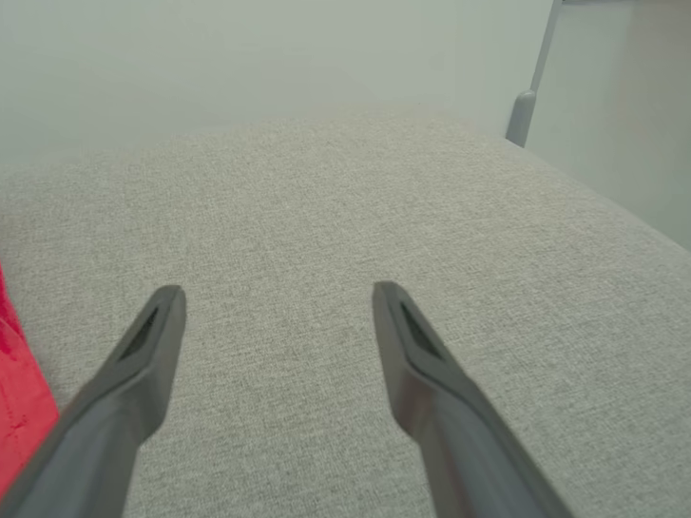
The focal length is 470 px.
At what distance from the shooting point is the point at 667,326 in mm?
266

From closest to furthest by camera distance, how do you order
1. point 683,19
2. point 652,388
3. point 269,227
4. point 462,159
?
point 652,388 → point 269,227 → point 462,159 → point 683,19

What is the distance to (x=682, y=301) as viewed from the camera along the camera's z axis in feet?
0.934

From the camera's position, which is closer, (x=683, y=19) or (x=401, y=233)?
(x=401, y=233)

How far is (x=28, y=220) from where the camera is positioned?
28.3 cm

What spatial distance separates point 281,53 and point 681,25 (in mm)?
3729

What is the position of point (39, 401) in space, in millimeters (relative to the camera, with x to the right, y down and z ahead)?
(-122, 58, 168)

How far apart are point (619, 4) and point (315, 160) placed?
4429mm

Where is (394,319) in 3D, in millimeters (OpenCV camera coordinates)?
(10, 12, 98)

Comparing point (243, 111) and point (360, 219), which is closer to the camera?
point (360, 219)

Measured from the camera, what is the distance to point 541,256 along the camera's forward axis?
29.9 centimetres

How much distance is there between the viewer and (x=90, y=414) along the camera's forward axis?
0.217ft

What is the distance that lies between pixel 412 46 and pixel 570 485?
2.446 feet

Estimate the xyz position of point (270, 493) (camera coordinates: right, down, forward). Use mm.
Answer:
(-28, 89, 173)

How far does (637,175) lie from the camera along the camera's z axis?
5.902ft

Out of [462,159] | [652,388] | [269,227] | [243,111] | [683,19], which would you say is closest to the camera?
[652,388]

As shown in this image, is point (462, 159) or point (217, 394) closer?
point (217, 394)

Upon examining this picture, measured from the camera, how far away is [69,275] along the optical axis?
0.802 ft

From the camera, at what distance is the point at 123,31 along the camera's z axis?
60.5cm

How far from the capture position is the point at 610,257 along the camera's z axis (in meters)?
0.308

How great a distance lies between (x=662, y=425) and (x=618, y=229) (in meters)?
0.155

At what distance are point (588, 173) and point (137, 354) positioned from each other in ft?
6.372

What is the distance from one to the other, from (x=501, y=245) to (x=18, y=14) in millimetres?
651
